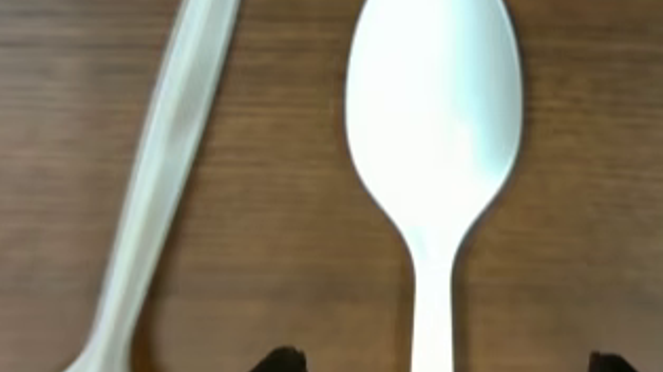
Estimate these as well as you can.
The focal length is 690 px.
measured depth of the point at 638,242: 0.147 m.
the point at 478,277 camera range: 0.154 m.
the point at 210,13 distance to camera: 0.150 m.
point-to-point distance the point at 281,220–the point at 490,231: 0.047 m.
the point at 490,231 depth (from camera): 0.151 m.
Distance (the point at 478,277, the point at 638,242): 0.037 m.
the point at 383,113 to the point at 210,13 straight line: 0.043 m.
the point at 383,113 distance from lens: 0.143 m.
